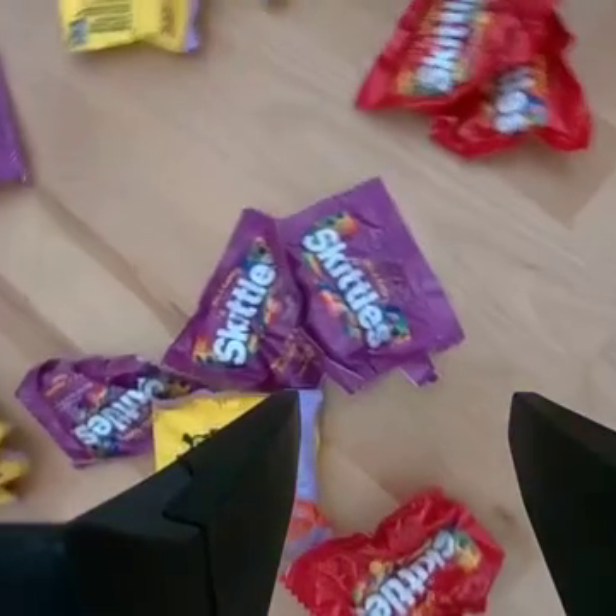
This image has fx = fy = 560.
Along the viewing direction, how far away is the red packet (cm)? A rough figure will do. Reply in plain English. About 23 centimetres.
